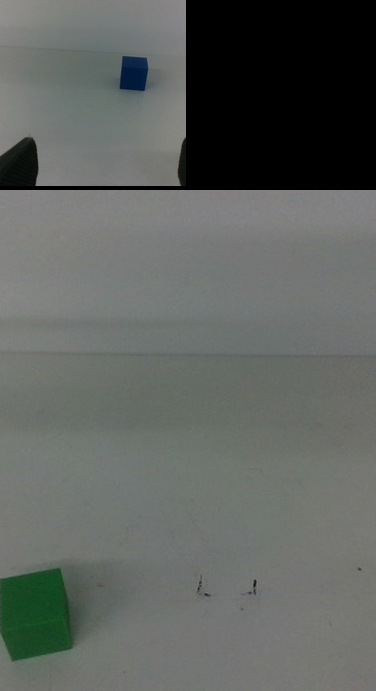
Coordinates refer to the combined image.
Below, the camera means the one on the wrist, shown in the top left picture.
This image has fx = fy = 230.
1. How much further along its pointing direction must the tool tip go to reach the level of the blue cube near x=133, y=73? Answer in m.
0.332 m
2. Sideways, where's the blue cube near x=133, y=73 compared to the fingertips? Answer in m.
0.063 m to the right
